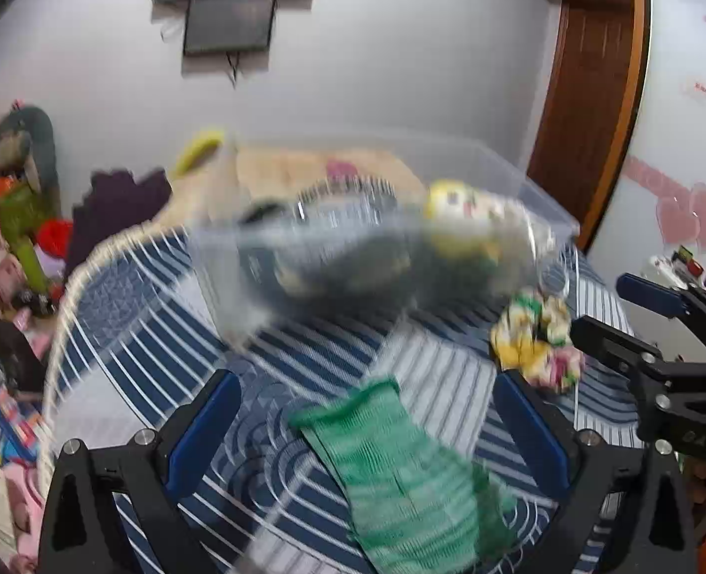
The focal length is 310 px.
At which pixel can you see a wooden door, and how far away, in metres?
[587,98], 1.278 metres

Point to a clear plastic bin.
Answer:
(542, 203)

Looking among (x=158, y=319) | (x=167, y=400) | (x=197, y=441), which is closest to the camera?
(x=197, y=441)

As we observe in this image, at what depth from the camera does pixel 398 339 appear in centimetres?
18.9

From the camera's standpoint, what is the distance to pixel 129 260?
7.96 inches

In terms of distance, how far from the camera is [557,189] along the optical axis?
1.731m

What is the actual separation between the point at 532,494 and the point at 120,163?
5.722 feet

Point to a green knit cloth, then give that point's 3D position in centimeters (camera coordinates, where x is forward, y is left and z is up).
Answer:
(408, 477), at (11.7, -2.4, -8.5)

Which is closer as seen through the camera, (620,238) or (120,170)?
(120,170)

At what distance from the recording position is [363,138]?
0.860ft

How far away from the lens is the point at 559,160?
165.4cm

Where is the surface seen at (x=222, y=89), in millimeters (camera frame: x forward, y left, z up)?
(1110, 616, 909)

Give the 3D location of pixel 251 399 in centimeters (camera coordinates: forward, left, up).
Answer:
(15.1, 5.5, -6.1)

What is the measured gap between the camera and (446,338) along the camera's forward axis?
19.4cm

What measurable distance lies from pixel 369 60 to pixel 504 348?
5.255ft

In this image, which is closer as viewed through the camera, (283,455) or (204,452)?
(204,452)

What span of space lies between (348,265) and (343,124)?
1536 millimetres

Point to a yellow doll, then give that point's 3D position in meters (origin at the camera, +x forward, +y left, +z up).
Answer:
[460,213], at (0.171, -0.064, 0.044)

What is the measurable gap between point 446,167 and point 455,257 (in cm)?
17.1

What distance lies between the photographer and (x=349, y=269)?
0.538ft

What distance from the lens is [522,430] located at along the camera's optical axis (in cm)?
7.9

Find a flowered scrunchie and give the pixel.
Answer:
(537, 338)
